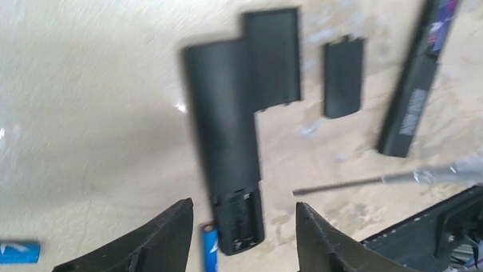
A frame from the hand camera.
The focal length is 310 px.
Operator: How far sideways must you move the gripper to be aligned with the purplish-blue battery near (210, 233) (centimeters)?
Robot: 2.7 cm left.
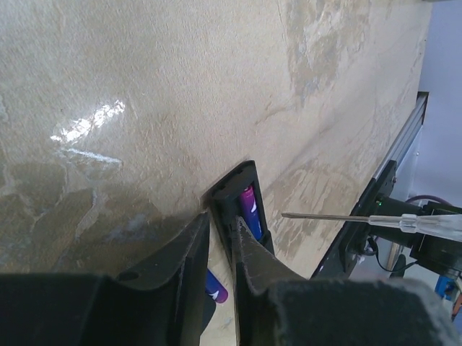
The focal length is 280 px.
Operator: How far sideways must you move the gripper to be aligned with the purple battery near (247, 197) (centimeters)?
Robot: 1.6 cm right.
